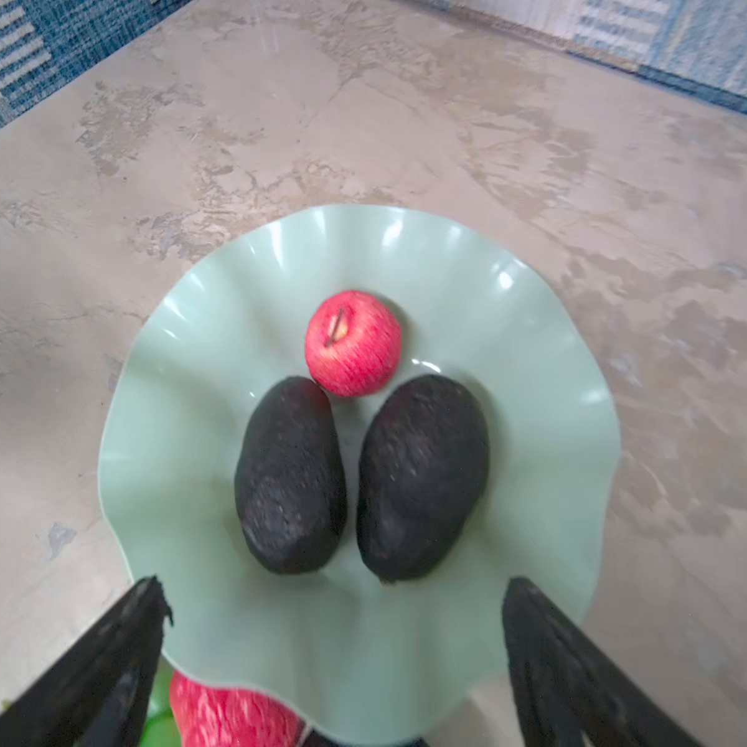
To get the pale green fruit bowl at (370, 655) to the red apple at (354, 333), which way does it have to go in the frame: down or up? up
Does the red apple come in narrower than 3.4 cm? no
